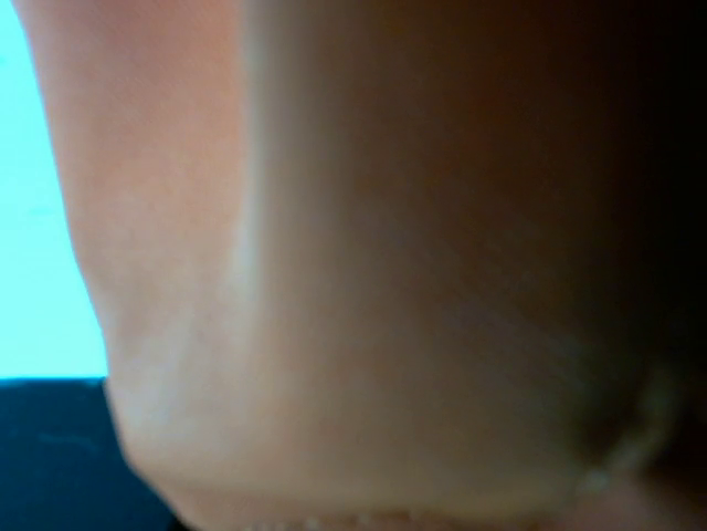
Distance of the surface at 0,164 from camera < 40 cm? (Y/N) Y
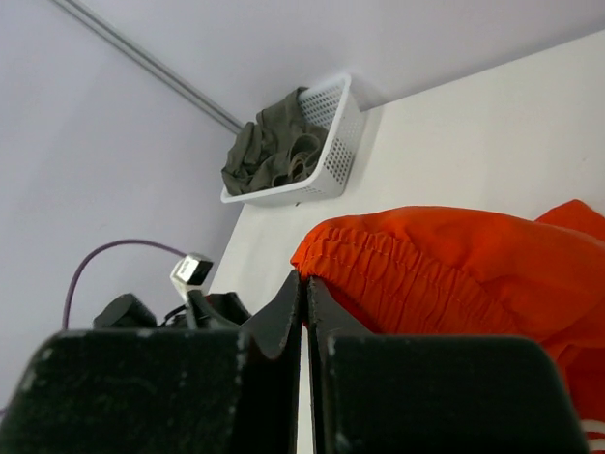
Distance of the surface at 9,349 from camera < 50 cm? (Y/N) N
